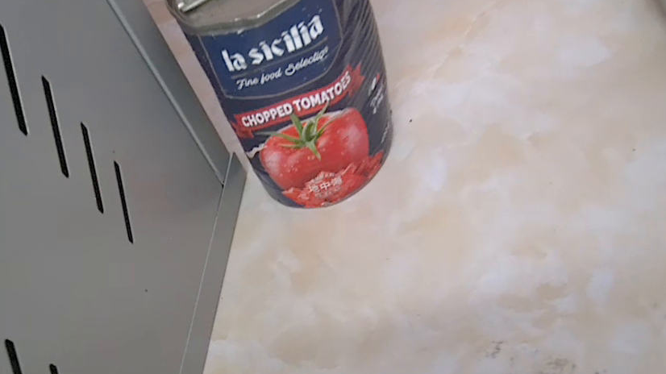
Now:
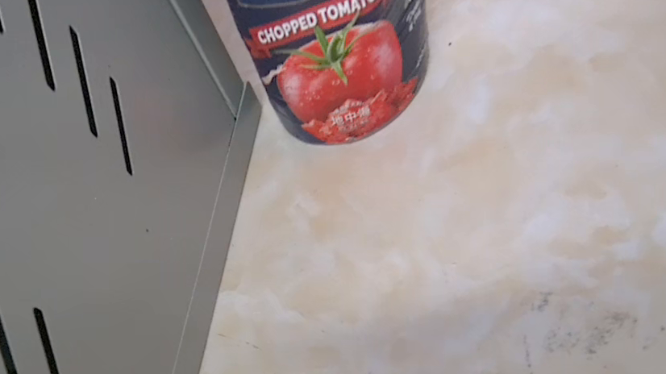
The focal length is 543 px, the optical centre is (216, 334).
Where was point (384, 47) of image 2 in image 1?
[351, 128]
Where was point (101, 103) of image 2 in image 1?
[106, 184]
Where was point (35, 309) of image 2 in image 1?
[51, 365]
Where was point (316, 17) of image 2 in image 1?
[292, 106]
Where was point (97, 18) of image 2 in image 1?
[103, 113]
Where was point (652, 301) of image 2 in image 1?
[587, 349]
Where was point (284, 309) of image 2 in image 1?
[269, 357]
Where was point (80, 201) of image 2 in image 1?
[88, 269]
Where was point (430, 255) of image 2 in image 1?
[398, 308]
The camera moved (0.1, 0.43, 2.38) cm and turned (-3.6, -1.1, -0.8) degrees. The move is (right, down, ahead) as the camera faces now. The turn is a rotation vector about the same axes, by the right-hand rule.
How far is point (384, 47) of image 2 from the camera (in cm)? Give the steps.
In image 1: (351, 128)
Lens distortion: small, but non-square pixels can throw off triangulation
Estimated depth ≈ 20.6 cm
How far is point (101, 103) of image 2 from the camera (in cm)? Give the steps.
In image 1: (106, 184)
Lens distortion: small, but non-square pixels can throw off triangulation
Estimated depth ≈ 17.5 cm
